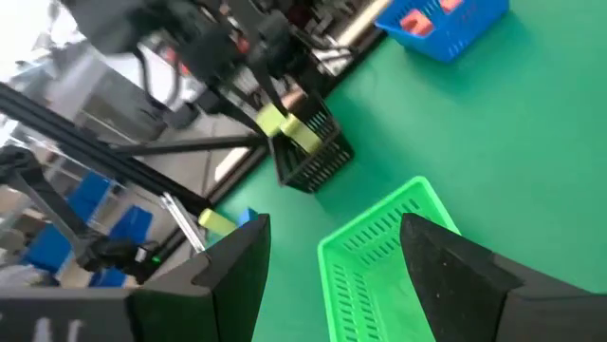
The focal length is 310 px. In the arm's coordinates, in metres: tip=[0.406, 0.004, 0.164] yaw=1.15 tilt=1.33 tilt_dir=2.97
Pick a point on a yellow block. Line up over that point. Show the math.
Yellow block: at (211, 219)
Going straight down, the gripper lands: below the picture
Error right in the picture ≈ -0.327 m
Error up in the picture ≈ 0.261 m
Picture right, in the arm's axes = (cos(yaw), sin(yaw)) = (cos(1.15), sin(1.15)) = (0.408, 0.913)
Picture up, in the arm's axes = (-sin(yaw), cos(yaw)) = (-0.913, 0.408)
Move = error right · picture right + error up · picture up = -0.327 · (0.408, 0.913) + 0.261 · (-0.913, 0.408) = (-0.372, -0.192) m
Goal = tip + move = (0.406, 0.004) + (-0.372, -0.192) = (0.034, -0.188) m
Distance to move = √((-0.372)² + (-0.192)²) = 0.419 m
Lined up before moving (within 0.02 m)? 0.419 ≥ 0.02, so no
